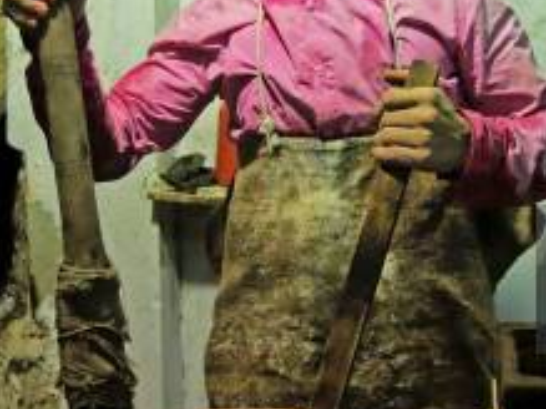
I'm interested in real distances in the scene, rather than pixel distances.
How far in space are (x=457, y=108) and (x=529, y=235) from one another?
24 centimetres

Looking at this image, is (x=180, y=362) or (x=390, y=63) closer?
(x=390, y=63)

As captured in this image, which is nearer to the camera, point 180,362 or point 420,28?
point 420,28

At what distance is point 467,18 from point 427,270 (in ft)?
0.99

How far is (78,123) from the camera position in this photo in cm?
124

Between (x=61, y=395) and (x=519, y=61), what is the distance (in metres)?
0.81

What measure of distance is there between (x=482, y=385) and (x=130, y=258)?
524 millimetres

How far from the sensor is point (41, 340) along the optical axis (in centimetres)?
165

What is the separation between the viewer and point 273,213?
1.33 m

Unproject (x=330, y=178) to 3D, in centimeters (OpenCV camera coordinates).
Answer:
(7, -3, 130)

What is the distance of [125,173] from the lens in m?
1.47

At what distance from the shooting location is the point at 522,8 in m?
1.43

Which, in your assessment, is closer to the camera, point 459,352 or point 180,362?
point 459,352

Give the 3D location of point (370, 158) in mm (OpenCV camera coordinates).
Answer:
(111, -53, 1288)

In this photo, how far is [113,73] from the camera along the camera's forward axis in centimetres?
147

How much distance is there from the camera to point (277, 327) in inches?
53.7

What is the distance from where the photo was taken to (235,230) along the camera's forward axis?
1371mm

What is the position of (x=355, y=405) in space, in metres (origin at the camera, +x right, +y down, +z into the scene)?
(0.10, 0.23, 1.33)

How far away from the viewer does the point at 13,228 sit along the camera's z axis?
160 centimetres

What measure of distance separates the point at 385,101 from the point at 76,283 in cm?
39

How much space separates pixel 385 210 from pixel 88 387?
1.34 ft
